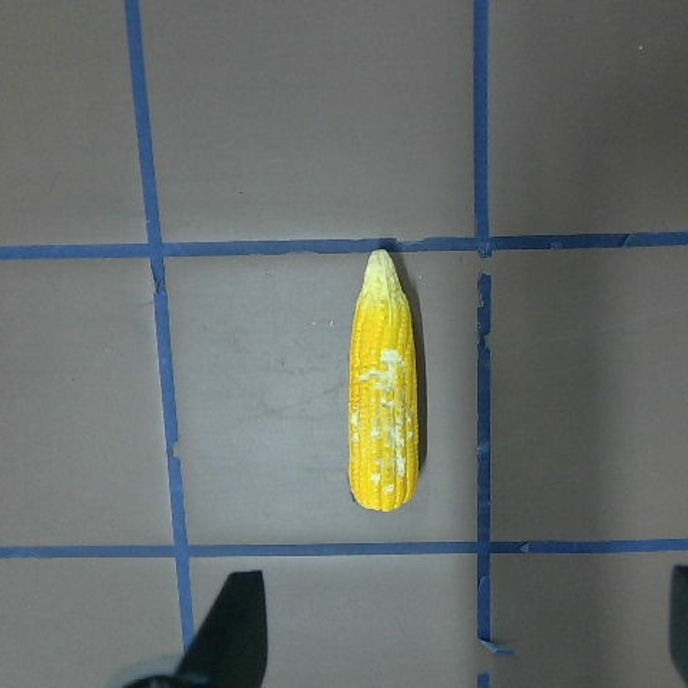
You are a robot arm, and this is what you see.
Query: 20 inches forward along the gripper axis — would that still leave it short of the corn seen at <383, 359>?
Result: no
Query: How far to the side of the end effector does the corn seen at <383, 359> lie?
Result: left by 0.032 meters
